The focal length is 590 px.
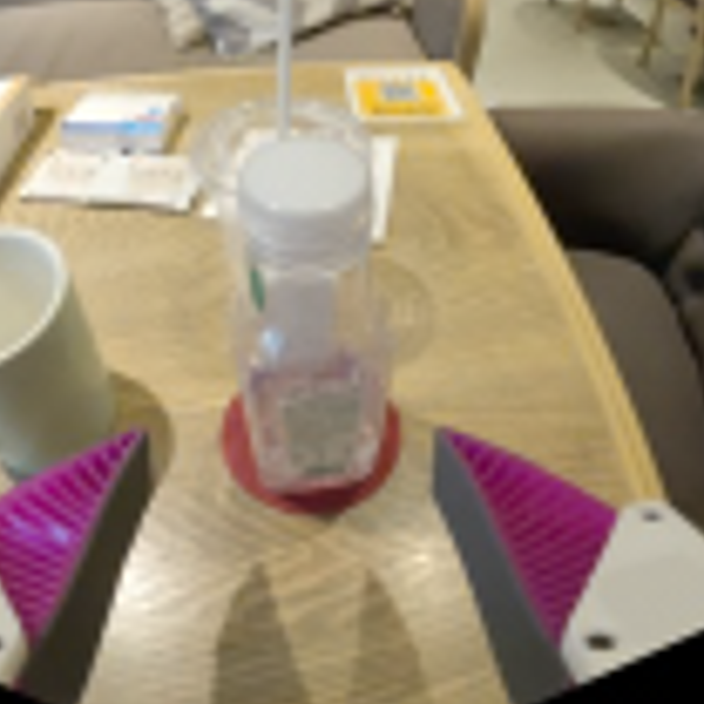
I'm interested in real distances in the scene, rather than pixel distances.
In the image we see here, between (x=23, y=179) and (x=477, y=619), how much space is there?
449 millimetres

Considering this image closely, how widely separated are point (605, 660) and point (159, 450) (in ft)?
0.831

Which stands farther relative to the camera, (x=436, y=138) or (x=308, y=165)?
(x=436, y=138)

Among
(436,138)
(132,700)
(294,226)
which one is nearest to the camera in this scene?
(294,226)

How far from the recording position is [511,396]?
31.8 cm

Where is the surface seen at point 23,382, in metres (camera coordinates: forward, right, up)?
(0.212, -0.129, -0.018)

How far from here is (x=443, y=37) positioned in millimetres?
945

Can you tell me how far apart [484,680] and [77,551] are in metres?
0.198

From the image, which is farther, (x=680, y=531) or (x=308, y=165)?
(x=308, y=165)

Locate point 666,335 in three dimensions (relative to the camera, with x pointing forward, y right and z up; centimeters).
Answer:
(68.5, 40.4, 0.1)

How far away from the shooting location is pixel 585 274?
732 millimetres

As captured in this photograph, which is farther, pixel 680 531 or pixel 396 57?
pixel 396 57

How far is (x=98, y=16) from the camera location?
3.447 feet

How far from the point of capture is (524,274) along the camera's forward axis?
0.375m

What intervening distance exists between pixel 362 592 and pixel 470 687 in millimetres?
69

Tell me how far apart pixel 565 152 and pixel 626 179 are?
0.093 metres

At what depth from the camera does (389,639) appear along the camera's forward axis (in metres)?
0.237

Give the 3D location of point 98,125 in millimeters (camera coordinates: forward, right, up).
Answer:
(425, -207, 179)

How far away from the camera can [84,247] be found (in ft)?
1.221

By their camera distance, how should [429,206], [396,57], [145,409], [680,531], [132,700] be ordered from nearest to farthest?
[680,531] < [132,700] < [145,409] < [429,206] < [396,57]

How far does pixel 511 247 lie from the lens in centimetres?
39.0

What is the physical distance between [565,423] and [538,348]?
0.052 metres

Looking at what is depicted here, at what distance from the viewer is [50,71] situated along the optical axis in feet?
3.157
